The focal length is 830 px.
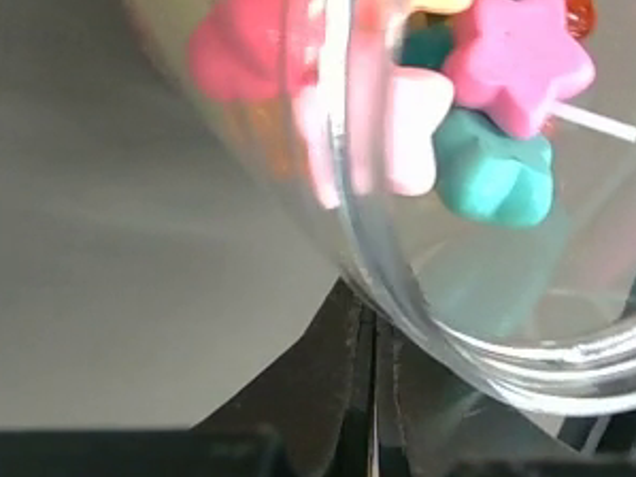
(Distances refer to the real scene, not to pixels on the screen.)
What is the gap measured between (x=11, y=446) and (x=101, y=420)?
0.159 metres

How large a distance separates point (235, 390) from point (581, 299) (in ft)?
0.344

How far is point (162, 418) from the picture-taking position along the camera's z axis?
0.639 ft

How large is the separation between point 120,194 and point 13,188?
0.064ft

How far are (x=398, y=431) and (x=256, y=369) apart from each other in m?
0.122

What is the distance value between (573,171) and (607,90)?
23mm

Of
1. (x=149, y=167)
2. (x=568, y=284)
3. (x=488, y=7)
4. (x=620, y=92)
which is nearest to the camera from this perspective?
(x=488, y=7)

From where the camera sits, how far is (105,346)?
0.180m

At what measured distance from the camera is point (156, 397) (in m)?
0.192

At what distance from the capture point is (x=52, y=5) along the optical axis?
0.145m

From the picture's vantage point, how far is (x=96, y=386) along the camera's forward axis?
184 mm

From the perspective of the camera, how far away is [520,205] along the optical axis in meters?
0.129

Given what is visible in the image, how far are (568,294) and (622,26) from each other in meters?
0.078

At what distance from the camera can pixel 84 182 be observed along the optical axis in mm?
162

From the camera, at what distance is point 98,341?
17.9 centimetres

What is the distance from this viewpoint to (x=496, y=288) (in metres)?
0.224

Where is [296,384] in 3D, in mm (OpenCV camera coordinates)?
(-2, 16, 95)

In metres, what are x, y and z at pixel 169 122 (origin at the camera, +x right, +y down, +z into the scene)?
(-0.029, -0.023, 0.163)

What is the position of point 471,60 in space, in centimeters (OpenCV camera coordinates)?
(2.2, -2.6, 11.9)

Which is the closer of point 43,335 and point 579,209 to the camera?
point 43,335

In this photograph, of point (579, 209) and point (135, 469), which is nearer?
point (135, 469)

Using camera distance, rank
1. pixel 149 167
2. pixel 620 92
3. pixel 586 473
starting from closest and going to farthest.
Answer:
pixel 586 473, pixel 149 167, pixel 620 92

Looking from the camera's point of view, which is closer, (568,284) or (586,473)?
(586,473)
